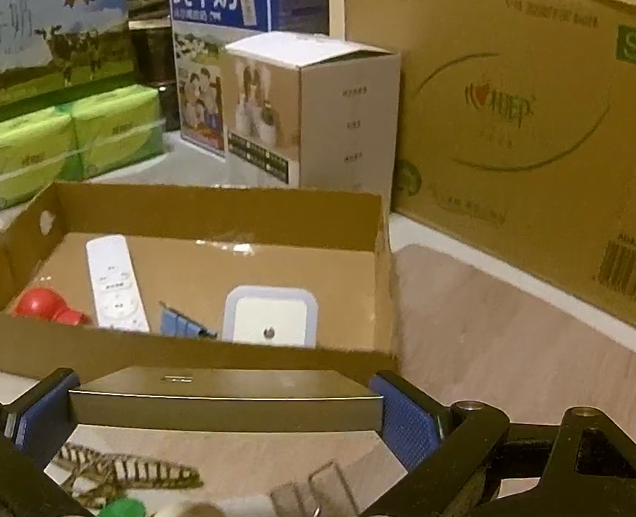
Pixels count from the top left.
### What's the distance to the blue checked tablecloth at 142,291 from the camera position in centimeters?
I don't see a blue checked tablecloth.

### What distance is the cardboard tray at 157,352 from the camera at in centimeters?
31.1 centimetres

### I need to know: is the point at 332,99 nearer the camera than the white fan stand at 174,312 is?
I can't answer that: there isn't a white fan stand in the photo.

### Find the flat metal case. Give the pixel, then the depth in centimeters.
227,398, 11.6 centimetres

